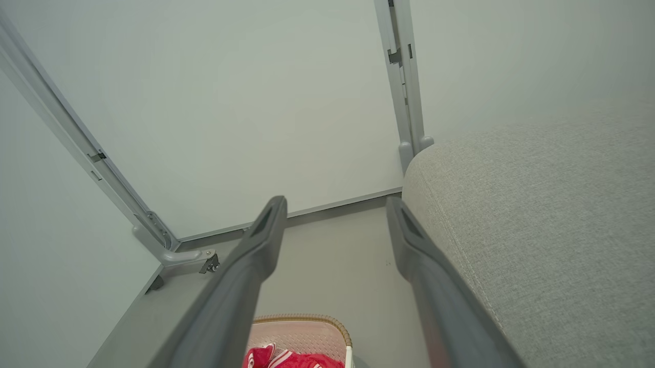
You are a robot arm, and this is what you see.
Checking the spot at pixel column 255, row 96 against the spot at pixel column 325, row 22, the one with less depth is the spot at pixel column 325, row 22.
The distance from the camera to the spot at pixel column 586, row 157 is 29 centimeters.
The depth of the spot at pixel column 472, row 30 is 61 centimeters.
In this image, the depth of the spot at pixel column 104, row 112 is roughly 75 centimeters.
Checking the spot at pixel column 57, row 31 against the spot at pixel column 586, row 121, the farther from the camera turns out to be the spot at pixel column 57, row 31.
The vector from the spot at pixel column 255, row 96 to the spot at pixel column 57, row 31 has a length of 56 centimeters.
